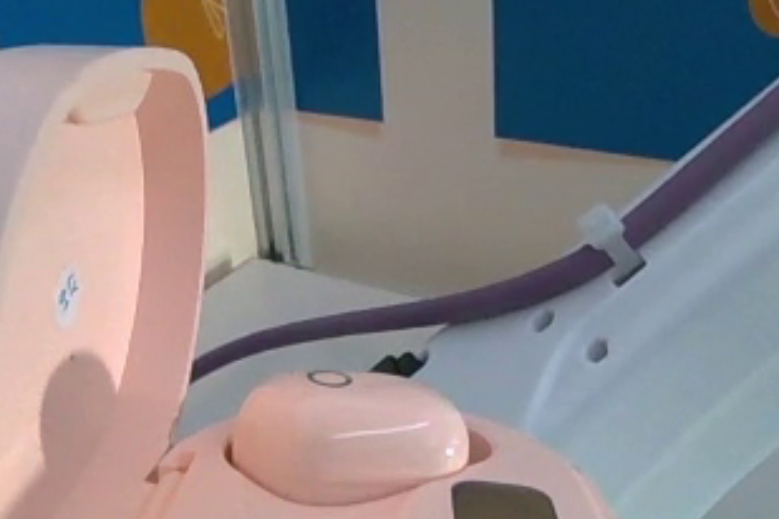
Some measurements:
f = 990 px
If a divider were set up midway between the seated pink earbud at 323,437 and the lid, which compartment would the seated pink earbud at 323,437 end up in, from the camera's view: left or right? right
With zero at the image's left edge, would a horizontal ruler reading at the seated pink earbud at 323,437 exceed one at the lid? yes
